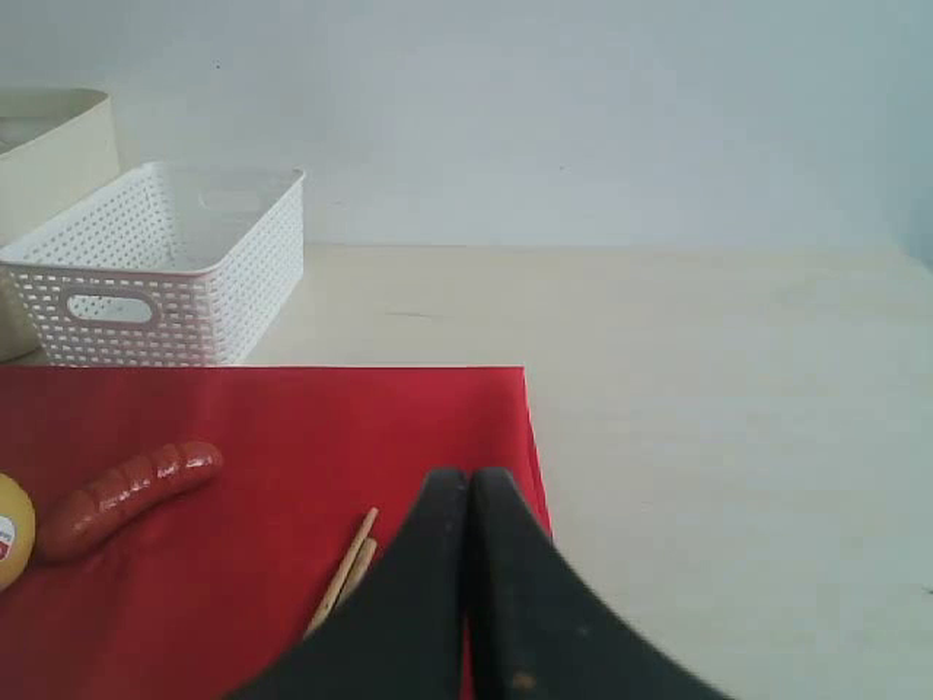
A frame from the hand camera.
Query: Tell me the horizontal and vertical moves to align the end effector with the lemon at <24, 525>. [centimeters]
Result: left 20.0 centimeters; down 12.9 centimeters
